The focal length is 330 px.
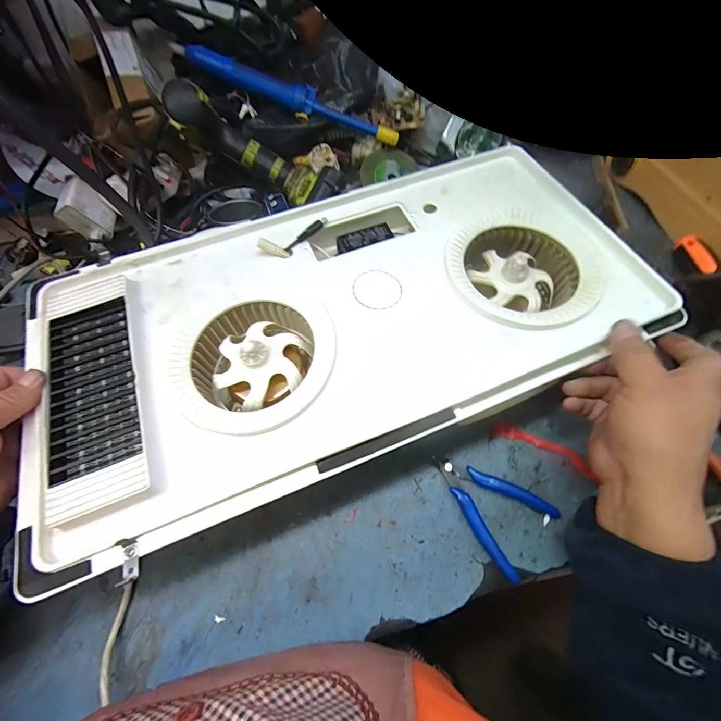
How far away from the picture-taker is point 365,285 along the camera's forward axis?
32.9 centimetres

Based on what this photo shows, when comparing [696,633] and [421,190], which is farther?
[421,190]

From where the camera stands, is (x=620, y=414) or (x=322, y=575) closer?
(x=620, y=414)

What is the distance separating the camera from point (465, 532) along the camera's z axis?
0.319m

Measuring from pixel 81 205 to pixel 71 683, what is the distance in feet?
1.651

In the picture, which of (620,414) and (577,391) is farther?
(577,391)

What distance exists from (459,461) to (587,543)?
123 mm

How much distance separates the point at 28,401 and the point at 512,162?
1.839 feet

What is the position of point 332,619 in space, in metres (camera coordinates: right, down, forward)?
(-0.025, 0.231, 0.290)

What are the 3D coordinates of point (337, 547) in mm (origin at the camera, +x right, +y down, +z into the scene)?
(-22, 181, 316)

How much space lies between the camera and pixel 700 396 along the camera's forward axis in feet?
0.773

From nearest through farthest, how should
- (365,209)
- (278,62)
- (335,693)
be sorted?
1. (335,693)
2. (365,209)
3. (278,62)

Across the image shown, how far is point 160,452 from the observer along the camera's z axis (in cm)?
26.3

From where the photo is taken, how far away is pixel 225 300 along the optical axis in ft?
1.077

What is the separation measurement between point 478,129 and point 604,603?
0.566m

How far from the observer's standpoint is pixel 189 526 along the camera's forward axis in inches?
9.51

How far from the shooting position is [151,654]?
0.926 ft

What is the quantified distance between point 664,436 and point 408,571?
235 millimetres

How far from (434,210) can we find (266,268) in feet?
0.670

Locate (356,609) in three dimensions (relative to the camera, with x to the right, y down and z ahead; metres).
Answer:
(-0.004, 0.224, 0.293)

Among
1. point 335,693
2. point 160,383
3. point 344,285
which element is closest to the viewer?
point 335,693

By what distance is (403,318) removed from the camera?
0.316 metres

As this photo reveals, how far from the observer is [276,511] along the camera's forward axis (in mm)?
331
